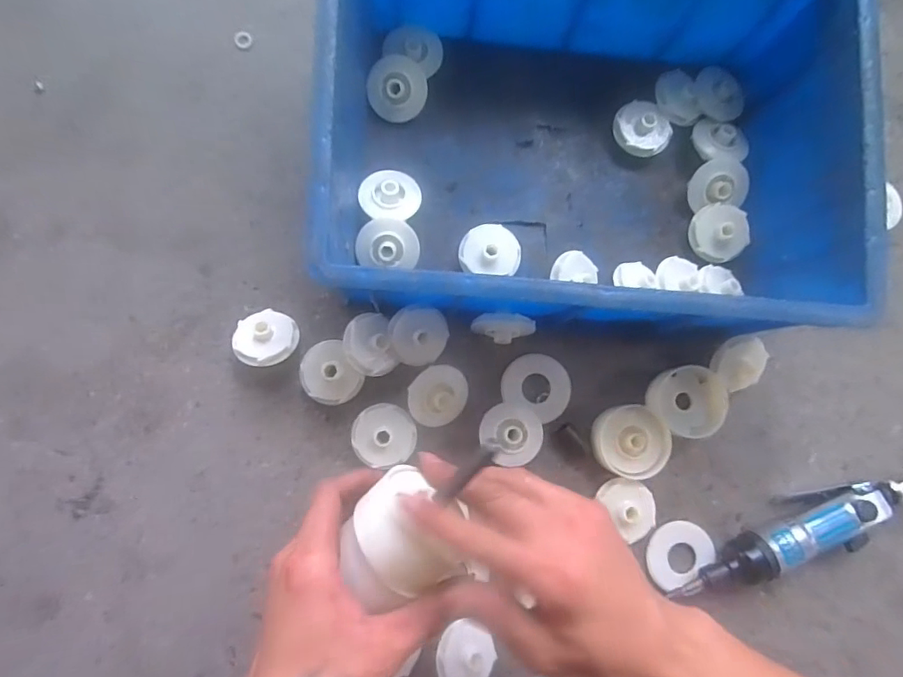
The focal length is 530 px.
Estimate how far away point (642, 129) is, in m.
0.493
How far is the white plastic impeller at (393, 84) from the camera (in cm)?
48.8
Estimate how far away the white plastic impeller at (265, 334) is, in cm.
45.0
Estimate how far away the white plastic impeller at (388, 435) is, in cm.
46.2
